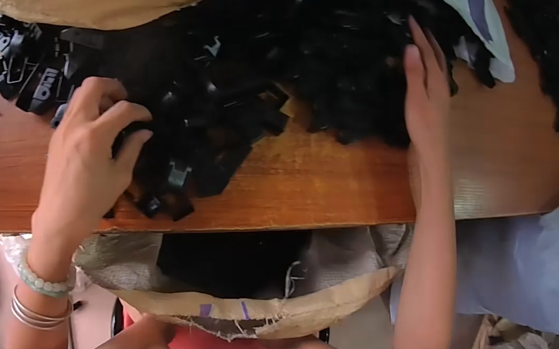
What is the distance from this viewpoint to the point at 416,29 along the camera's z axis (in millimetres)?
296

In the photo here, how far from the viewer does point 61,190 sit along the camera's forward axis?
18.4 centimetres

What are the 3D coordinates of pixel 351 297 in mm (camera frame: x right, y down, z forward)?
(81, 126, 320)

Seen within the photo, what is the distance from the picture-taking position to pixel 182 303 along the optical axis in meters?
0.280

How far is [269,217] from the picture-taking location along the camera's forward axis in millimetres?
308

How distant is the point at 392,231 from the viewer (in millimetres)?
409

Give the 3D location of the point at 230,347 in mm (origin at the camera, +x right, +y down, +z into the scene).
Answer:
(-68, 282, 472)

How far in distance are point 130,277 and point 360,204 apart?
0.838 ft

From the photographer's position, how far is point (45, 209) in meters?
0.187

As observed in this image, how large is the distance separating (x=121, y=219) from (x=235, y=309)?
0.144 metres

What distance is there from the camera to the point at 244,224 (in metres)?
0.301

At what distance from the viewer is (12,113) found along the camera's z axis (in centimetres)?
25.5

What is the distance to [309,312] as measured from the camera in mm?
307

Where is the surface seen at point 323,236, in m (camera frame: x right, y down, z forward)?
(0.063, 0.084, 0.444)
